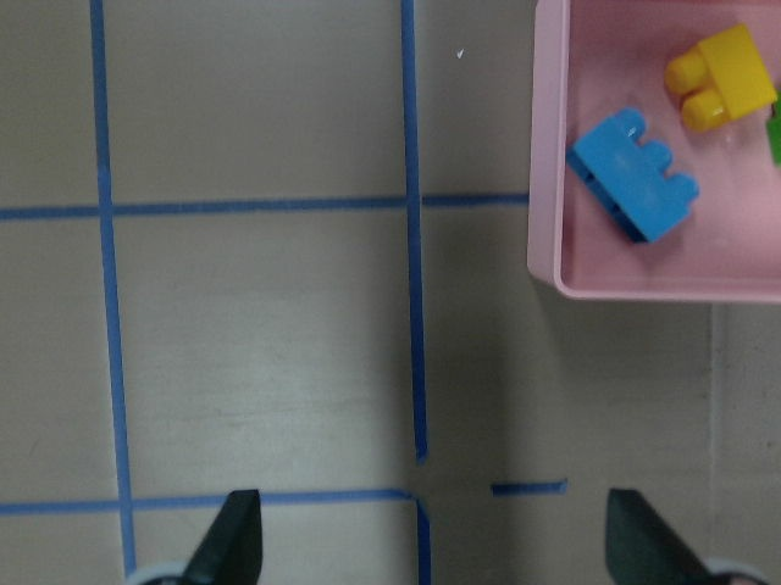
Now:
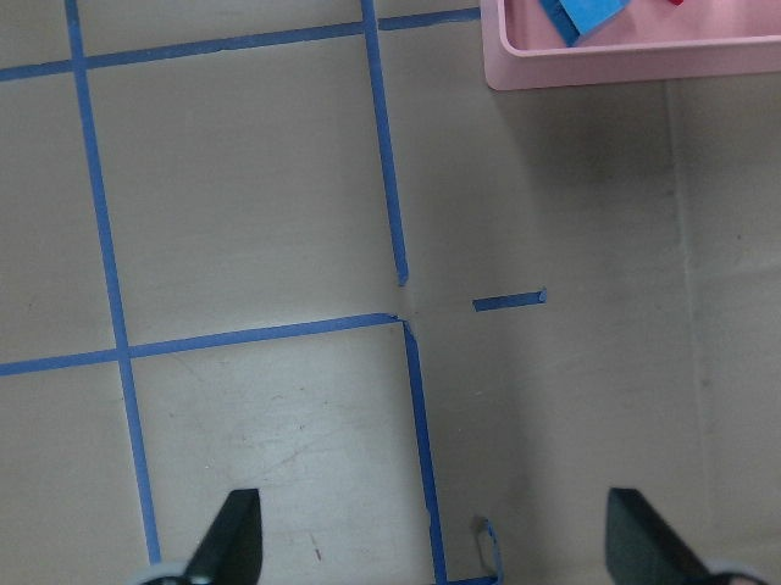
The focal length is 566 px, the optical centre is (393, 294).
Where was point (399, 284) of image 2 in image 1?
[417, 462]
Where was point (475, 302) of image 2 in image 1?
[493, 487]
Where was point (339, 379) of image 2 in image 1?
[348, 552]
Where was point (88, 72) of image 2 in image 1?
[115, 219]
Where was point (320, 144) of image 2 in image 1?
[350, 315]
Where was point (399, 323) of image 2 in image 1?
[413, 501]
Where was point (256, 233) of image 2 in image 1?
[276, 399]
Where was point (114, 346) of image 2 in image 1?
[120, 500]
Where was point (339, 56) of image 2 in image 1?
[378, 228]
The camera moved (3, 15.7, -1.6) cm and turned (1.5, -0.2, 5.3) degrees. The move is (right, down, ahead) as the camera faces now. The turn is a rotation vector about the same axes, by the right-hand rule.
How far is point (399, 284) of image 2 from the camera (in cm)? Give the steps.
In image 1: (417, 462)
Lens distortion: small
With the camera's turn undone = (417, 462) rotated by (-1.5, 0.2, -5.3) degrees = (435, 475)
Disparity in y = 475 - 284 = 191 px
Pixels from centre = 475 - 294 = 181 px
Depth = (focal length * move down - pixels from centre * move ahead) / disparity = (566 * 15.7 - 181 * (-1.6)) / 191 = (8886.2 - (-289.6)) / 191 = 9175.8 / 191 = 48.0 cm
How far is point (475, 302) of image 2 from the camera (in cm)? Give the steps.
In image 1: (493, 487)
Lens distortion: small
With the camera's turn undone = (493, 487) rotated by (-1.5, 0.2, -5.3) degrees = (514, 494)
Disparity in y = 494 - 302 = 192 px
Pixels from centre = 494 - 294 = 200 px
Depth = (focal length * move down - pixels from centre * move ahead) / disparity = (566 * 15.7 - 200 * (-1.6)) / 192 = (8886.2 - (-320)) / 192 = 9206.2 / 192 = 47.9 cm
